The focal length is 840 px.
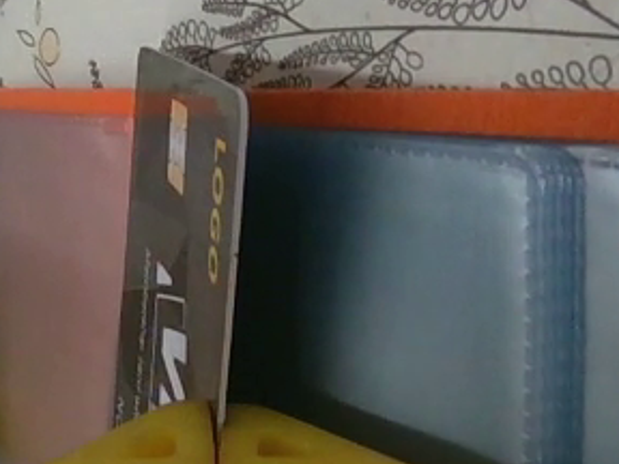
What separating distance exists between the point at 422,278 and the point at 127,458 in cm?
3.5

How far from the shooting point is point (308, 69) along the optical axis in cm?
11.0

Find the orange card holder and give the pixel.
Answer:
(480, 261)

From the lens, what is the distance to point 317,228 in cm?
10.2

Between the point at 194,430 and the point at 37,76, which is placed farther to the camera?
the point at 37,76

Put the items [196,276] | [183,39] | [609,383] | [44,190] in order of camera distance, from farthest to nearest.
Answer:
[44,190]
[183,39]
[196,276]
[609,383]

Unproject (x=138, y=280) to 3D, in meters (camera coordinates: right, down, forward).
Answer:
(-0.025, 0.007, 0.121)

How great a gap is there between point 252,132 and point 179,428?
0.138ft

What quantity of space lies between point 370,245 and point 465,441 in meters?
0.02

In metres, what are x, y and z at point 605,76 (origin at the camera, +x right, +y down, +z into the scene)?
(0.028, -0.015, 0.084)

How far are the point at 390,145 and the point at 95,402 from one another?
2.90 inches

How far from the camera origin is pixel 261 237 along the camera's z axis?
110 millimetres

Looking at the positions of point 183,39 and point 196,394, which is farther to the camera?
point 183,39

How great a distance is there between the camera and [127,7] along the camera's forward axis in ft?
0.45

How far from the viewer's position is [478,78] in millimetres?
93

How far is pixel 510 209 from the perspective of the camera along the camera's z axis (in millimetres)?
84

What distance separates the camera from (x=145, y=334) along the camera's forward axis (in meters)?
0.12

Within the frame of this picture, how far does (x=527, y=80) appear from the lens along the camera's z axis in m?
0.09

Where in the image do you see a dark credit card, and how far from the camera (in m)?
(181, 261), 0.106 m
